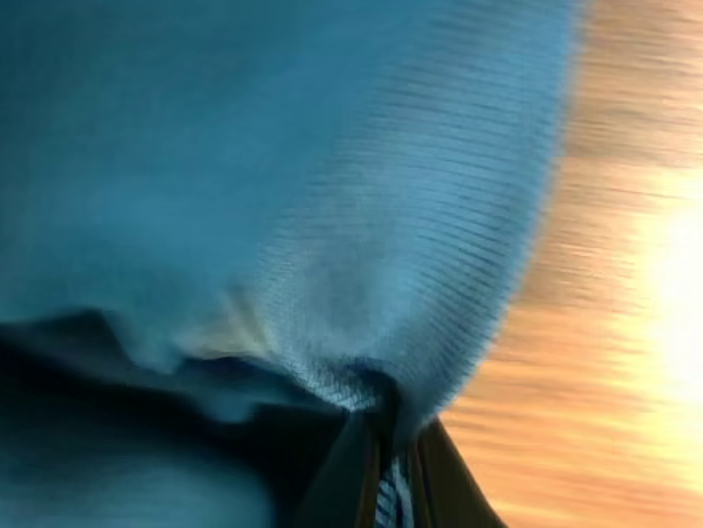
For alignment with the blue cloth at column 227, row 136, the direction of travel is left.
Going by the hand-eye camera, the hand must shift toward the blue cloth up.
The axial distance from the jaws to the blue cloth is 1.8 inches.
